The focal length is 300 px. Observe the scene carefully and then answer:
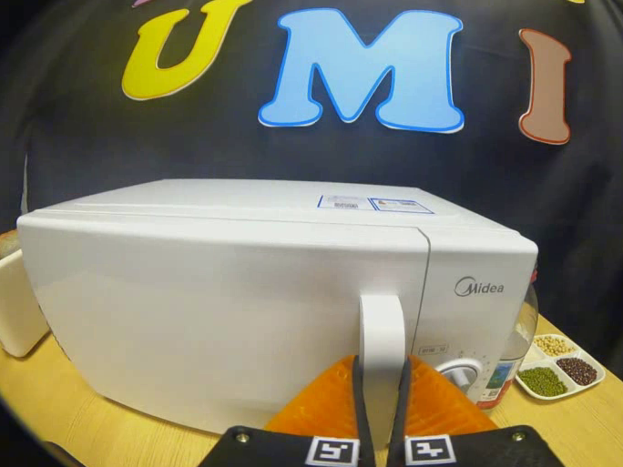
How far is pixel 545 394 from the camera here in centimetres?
21.2

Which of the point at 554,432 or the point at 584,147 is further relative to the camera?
the point at 584,147

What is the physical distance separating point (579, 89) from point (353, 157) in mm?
520

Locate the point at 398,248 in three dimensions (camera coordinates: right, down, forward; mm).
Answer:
(38, 8, 128)

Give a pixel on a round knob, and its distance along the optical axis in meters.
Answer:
[460,374], 0.143 meters

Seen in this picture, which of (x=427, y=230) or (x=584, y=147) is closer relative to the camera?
(x=427, y=230)

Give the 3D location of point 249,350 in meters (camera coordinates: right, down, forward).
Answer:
(-0.037, 0.071, 0.149)

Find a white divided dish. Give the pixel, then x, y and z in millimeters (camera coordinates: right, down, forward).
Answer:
[559,369], at (301, 202, 241)

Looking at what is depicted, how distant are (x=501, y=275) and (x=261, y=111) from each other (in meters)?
0.477

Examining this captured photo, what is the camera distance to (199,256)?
0.136 m

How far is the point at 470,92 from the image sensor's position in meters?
0.404

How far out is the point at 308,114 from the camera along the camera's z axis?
18.23 inches

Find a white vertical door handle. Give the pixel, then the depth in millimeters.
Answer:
(382, 330), 117 millimeters

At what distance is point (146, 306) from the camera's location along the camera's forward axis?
14.9 centimetres

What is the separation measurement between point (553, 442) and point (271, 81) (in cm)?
70.8

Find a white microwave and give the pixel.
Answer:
(228,303)

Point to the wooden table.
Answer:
(610,441)

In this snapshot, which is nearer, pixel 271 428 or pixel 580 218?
pixel 271 428

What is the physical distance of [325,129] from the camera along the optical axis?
46.5cm

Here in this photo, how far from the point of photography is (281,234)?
13.4cm

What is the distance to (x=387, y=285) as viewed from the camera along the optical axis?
0.436ft

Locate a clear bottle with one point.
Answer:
(514, 355)

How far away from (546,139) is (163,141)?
0.737 metres
